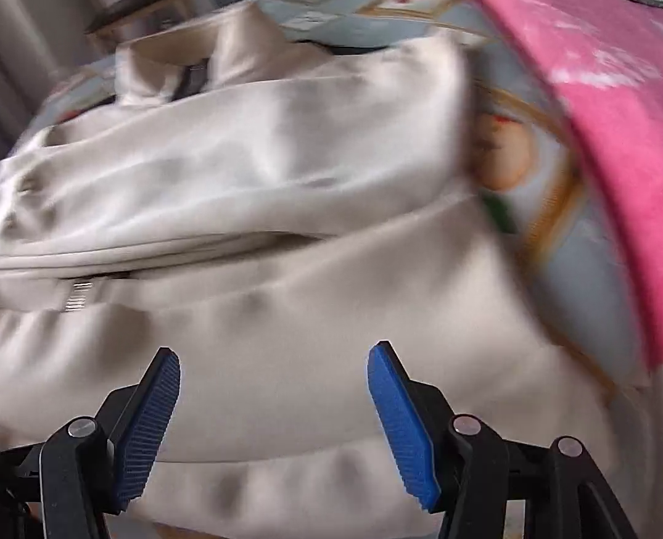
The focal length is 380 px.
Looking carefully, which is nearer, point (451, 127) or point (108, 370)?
point (108, 370)

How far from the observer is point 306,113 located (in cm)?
25.4

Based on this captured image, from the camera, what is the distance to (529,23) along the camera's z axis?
0.30 metres

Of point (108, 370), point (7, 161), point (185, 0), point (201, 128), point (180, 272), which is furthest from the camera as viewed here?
point (185, 0)

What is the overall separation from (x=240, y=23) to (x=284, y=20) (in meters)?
0.17

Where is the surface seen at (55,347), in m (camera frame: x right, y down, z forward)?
(-0.165, 0.050, 0.182)

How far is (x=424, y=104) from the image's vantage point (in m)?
0.24

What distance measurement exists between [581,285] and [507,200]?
0.214 ft

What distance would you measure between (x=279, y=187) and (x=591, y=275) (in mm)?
176

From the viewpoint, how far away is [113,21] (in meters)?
0.97

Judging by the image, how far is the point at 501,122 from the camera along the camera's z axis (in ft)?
0.75

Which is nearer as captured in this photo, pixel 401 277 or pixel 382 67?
pixel 401 277

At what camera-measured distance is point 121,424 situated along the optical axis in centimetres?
7.0

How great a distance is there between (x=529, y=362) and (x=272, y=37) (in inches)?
13.00

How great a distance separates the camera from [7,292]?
0.21 meters

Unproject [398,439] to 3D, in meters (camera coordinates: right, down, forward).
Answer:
(0.018, 0.043, 0.088)

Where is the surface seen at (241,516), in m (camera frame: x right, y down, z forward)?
(-0.033, 0.104, 0.131)

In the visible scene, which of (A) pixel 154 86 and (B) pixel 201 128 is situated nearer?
(B) pixel 201 128

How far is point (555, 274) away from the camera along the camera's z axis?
17.1 centimetres

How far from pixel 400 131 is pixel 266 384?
0.571ft

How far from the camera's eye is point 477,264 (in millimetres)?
166

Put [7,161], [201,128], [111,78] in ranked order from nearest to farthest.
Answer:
[201,128], [7,161], [111,78]
